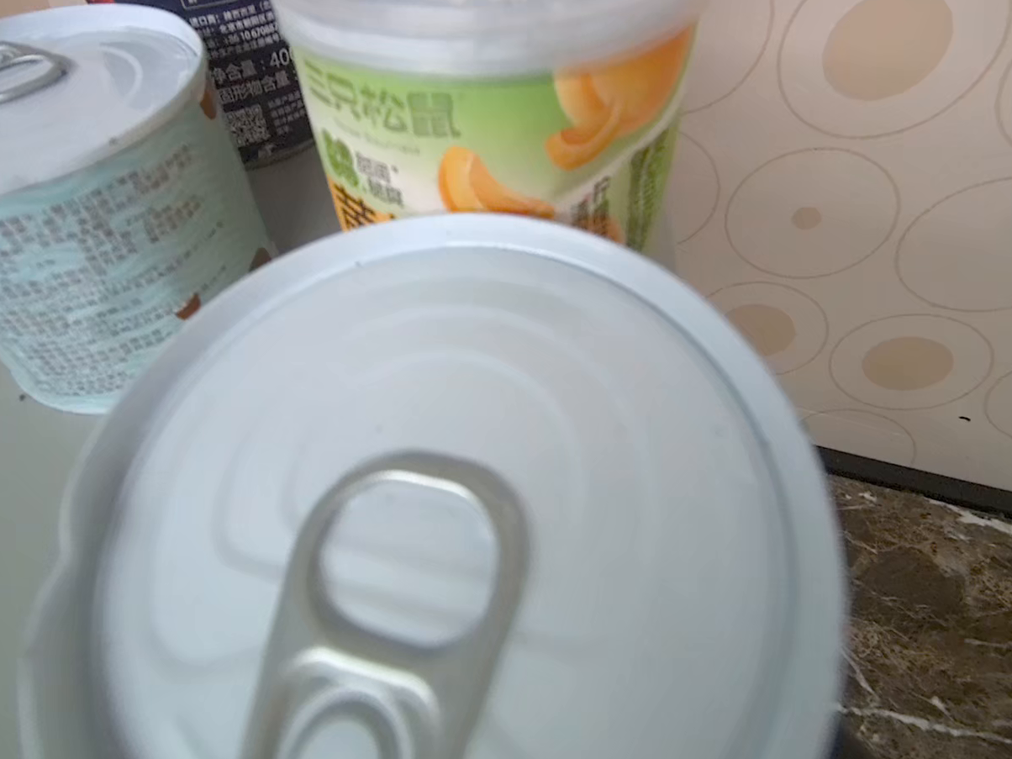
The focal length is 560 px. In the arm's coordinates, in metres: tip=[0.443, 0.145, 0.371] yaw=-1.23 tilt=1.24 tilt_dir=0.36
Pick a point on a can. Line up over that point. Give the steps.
Can: at (28, 151)
Where the gripper would land: (467, 645)
Error right in the picture ≈ -0.078 m
Error up in the picture ≈ 0.066 m
Picture right, in the arm's axes = (cos(yaw), sin(yaw)) = (cos(-1.23), sin(-1.23)) = (0.334, -0.942)
Picture up, in the arm's axes = (-sin(yaw), cos(yaw)) = (0.942, 0.334)
Move = error right × picture right + error up × picture up = -0.078 × (0.334, -0.942) + 0.066 × (0.942, 0.334) = (0.036, 0.096) m
New position = tip + move = (0.443, 0.145) + (0.036, 0.096) = (0.479, 0.241) m
Distance to move = √(0.036² + 0.096²) = 0.103 m
Lined up already (within 0.02 m)? 0.103 ≥ 0.02, so no
